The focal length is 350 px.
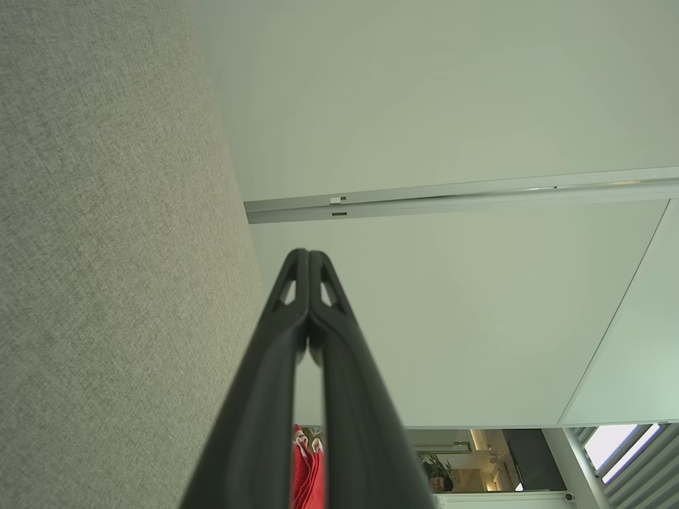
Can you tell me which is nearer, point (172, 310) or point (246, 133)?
point (172, 310)

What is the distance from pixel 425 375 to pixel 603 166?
2.329 feet

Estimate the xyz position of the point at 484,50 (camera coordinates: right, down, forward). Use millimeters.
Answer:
(250, -356, 616)

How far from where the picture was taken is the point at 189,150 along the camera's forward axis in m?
0.27

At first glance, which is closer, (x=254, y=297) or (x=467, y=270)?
(x=254, y=297)

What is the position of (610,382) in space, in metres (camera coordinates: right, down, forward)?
(0.839, 0.397, 1.160)

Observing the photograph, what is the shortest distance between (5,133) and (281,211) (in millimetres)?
662

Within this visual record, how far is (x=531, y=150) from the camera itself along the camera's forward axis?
0.72m

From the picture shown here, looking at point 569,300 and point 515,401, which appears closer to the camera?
point 569,300

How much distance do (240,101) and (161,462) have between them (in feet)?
1.94

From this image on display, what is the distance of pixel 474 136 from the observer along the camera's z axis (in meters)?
0.69

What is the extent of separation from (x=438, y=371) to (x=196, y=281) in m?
0.98

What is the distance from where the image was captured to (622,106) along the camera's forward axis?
0.69 m

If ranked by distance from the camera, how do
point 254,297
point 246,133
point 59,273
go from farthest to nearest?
point 246,133 → point 254,297 → point 59,273

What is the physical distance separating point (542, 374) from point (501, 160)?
0.75 meters

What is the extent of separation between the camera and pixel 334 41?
57.0 centimetres

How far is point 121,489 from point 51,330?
0.11m

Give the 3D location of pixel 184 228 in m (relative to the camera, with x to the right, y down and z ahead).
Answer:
(-0.120, -0.020, 0.255)

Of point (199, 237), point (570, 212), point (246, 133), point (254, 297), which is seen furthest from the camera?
point (570, 212)

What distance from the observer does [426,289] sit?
0.92 meters

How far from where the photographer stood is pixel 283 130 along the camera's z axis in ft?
2.17

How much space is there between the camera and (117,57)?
0.18m

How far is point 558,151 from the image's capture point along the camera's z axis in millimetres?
728
